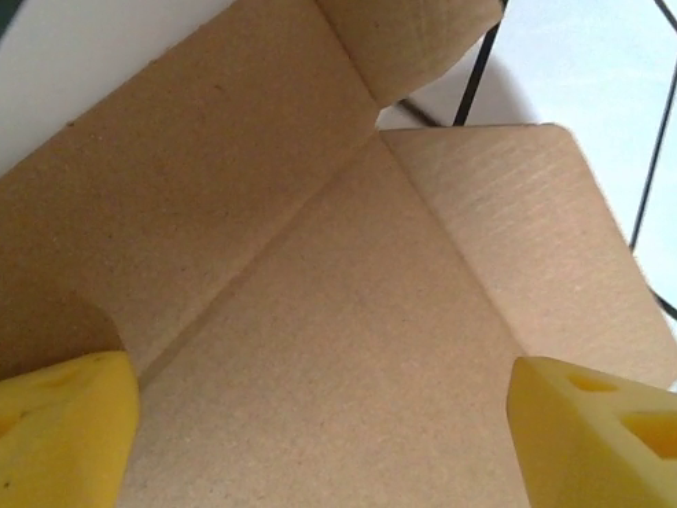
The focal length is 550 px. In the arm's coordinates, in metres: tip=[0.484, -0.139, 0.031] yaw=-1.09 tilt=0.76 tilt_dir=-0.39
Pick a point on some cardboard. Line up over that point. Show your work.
Cardboard: pixel (324, 287)
Going straight down, the gripper lands at: (267, 355)
Gap right in the image ≈ 0.014 m
Gap up in the image ≈ 0.013 m
Image right, in the arm's axes = (cos(yaw), sin(yaw)) = (cos(-1.09), sin(-1.09)) = (0.462, -0.887)
Image up, in the arm's axes = (-sin(yaw), cos(yaw)) = (0.887, 0.462)
Move = gap right × image right + gap up × image up = 0.014 × (0.462, -0.887) + 0.013 × (0.887, 0.462) = (0.018, -0.006) m
Goal = tip + move = (0.484, -0.139) + (0.018, -0.006) = (0.502, -0.145) m
Length of the move = √(0.018² + (-0.006)²) = 0.019 m
Lined up before the move (within 0.02 m)? 0.019 < 0.02, so yes
